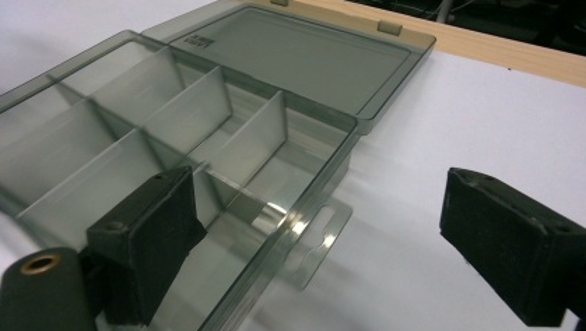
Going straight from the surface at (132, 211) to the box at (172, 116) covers 11.9cm.
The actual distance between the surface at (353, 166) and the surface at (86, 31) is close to 31.9cm.
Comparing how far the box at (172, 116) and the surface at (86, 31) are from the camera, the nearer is the box at (172, 116).
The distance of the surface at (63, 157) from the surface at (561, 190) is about 28.9cm.
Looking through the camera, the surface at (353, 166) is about 18.8cm away.
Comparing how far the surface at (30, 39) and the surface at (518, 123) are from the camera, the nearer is the surface at (518, 123).
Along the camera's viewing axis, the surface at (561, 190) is 17.0cm out.
